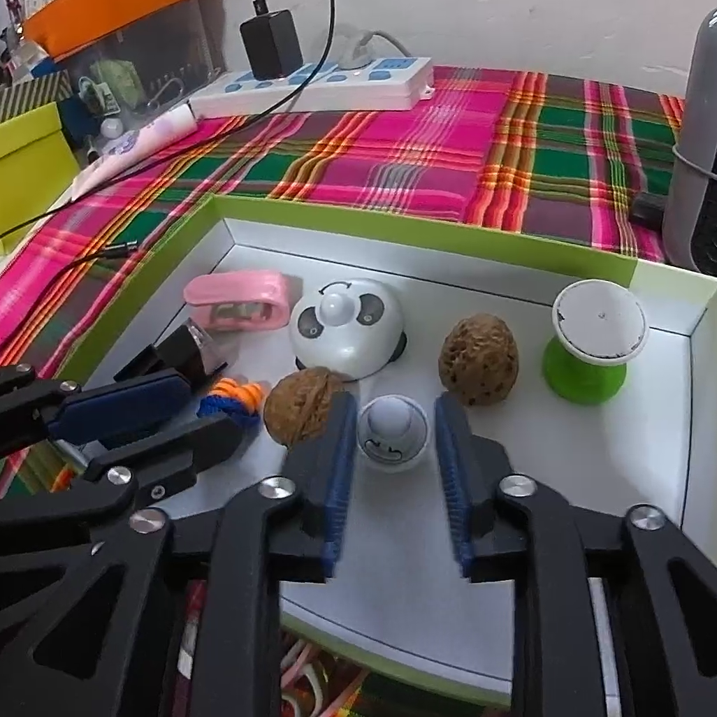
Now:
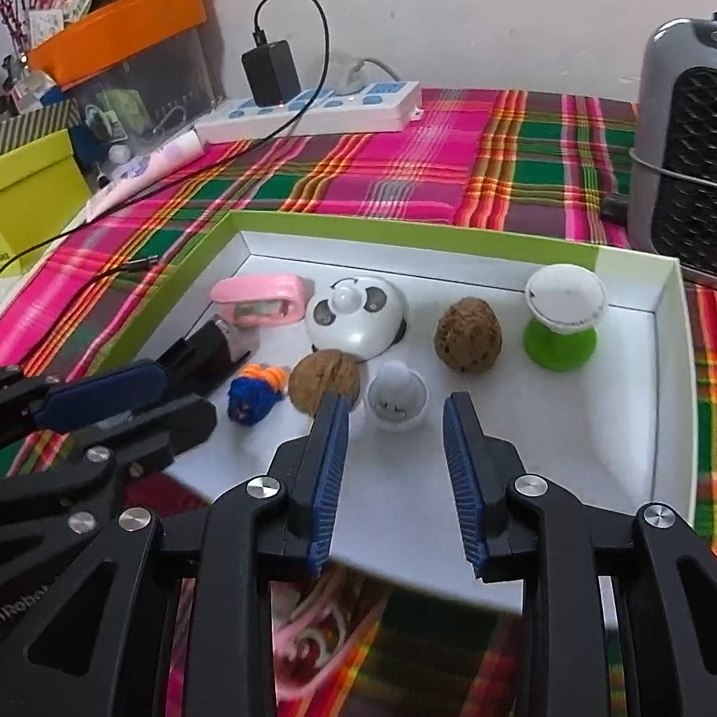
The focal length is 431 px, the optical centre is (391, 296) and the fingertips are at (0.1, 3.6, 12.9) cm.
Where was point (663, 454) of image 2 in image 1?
[694, 505]
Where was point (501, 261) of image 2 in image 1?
[518, 268]
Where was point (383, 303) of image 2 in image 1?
[379, 314]
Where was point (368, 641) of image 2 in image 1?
[348, 705]
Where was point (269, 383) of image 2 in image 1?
[244, 404]
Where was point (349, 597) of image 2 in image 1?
[327, 661]
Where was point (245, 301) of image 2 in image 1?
[223, 302]
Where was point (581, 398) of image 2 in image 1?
[606, 436]
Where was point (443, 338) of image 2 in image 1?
[450, 363]
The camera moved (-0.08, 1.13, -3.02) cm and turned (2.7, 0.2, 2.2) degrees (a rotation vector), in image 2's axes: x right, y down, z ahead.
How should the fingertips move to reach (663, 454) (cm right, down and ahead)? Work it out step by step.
Match in image 1: (694, 505)
Lens distortion: too large to triangulate
Depth by eye ≈ 12.5 cm
Right of the camera ≈ 9.8 cm
Down from the camera ≈ 5.7 cm
Offset = (right, down, depth) - fingertips = (9.8, 5.7, 12.5) - (0.1, 3.6, 12.9) = (9.7, 2.1, -0.4) cm
Between the fingers? no
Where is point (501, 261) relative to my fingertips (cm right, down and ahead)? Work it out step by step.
Match in image 1: (518, 268)
Lens distortion: small
Without the rotation = (518, 268) rotated by (-2.7, -0.2, -2.2) degrees = (515, 284)
Shift in y = 284 - 261 = 23 px
Pixels from centre = 284 - 296 = -12 px
Depth = (focal length × move down - pixels from centre × move ahead) / shift = (431 × 1.13 - (-12) × (-3.02)) / 23 = (487.03 - 36.24) / 23 = 450.79 / 23 = 19.6 cm
Right of the camera = (x - centre x) × depth / focal length = (501 - 391) × 19.6 / 431 = 5.0 cm
Down from the camera = (y - centre y) × depth / focal length = (261 - 296) × 19.6 / 431 = -1.6 cm
Offset = (right, down, depth) - fingertips = (5.0, -1.6, 19.6) - (0.1, 3.6, 12.9) = (4.9, -5.2, 6.7) cm
Between the fingers? no
